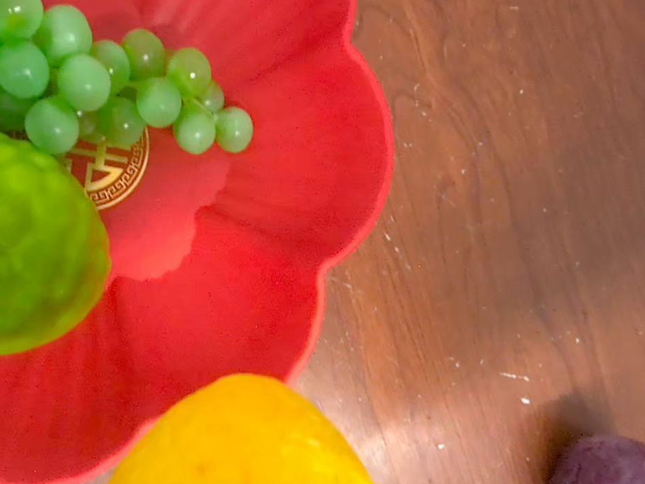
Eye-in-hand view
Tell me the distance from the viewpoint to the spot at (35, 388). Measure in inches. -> It's 6.6 inches away.
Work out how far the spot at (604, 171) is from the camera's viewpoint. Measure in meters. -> 0.312 meters, roughly.
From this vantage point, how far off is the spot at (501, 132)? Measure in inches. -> Close to 11.3 inches.
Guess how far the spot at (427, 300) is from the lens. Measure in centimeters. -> Roughly 26.6 centimeters.
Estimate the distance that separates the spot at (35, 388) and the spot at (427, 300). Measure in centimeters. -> My estimate is 19.9 centimeters.
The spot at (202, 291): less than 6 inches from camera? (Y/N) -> N
